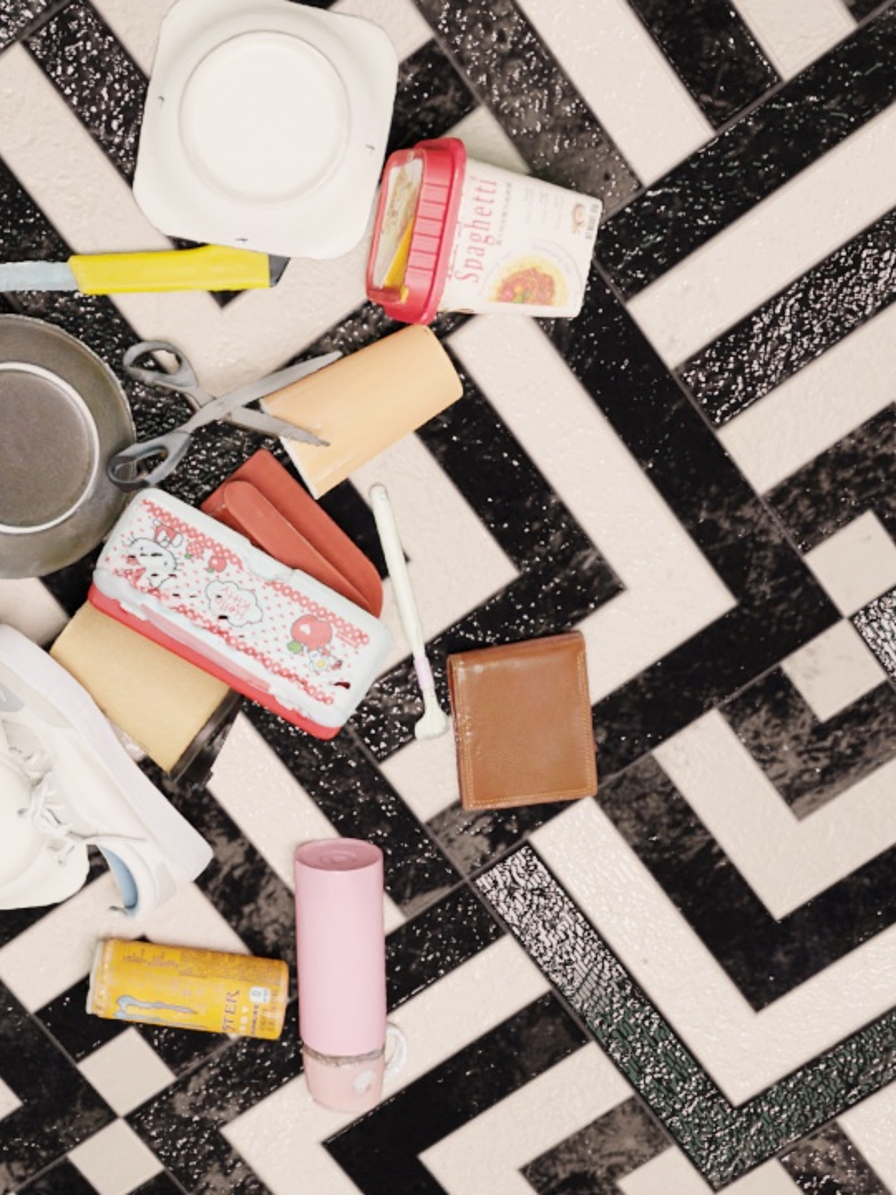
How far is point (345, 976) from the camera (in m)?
1.099
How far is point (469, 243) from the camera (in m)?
0.933
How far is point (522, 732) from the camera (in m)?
1.085
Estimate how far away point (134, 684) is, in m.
1.028
